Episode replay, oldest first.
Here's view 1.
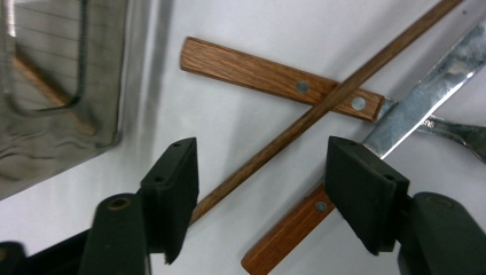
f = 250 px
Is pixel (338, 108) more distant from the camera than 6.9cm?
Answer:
Yes.
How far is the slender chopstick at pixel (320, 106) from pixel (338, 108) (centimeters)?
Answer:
0.8cm.
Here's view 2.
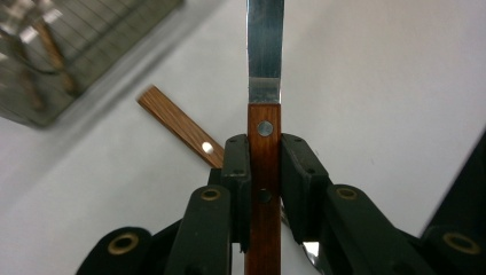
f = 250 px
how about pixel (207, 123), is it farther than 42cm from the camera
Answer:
No.
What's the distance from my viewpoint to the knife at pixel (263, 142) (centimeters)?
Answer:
8.9cm.
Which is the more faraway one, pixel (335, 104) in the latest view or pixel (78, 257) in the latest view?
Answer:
Pixel (335, 104) in the latest view.
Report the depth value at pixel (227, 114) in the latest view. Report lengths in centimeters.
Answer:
17.8cm.
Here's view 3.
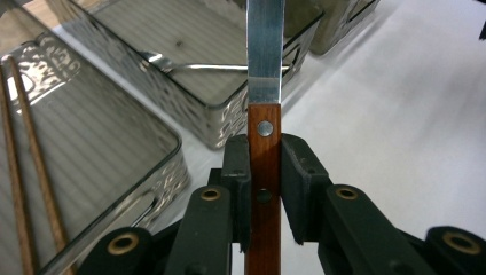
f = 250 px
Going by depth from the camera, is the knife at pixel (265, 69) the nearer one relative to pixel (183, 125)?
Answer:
Yes.
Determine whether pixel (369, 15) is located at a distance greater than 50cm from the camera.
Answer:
No.
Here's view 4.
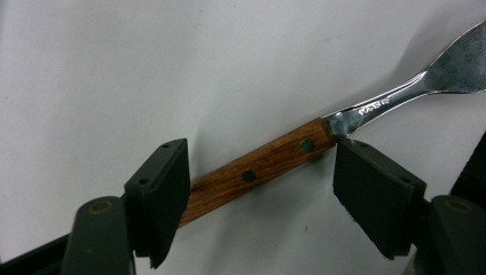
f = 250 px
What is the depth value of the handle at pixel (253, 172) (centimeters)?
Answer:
10.7cm.
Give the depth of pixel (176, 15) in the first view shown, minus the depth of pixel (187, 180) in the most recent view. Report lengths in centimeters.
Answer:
3.5cm.
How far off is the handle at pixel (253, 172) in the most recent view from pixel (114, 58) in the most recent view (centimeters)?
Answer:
7.7cm.
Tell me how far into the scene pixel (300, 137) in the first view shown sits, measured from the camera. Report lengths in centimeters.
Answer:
13.1cm.
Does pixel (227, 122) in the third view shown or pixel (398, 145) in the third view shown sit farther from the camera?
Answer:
Pixel (398, 145) in the third view shown.
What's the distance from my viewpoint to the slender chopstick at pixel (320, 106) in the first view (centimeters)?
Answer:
11.8cm.
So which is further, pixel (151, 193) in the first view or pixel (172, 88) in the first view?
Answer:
Pixel (172, 88) in the first view.
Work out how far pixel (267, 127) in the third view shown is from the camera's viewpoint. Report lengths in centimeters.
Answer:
8.9cm.
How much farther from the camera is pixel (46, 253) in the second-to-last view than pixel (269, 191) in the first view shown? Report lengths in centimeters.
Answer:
4.5cm.
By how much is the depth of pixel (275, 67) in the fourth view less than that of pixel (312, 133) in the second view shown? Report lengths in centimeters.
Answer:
7.3cm.
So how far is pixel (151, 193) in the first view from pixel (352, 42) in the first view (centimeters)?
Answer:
10.8cm.
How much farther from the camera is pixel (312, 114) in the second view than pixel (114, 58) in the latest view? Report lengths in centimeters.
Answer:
7.4cm.
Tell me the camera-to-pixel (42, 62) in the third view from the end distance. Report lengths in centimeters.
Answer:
13.6cm.
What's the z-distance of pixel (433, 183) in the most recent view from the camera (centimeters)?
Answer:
11.0cm.
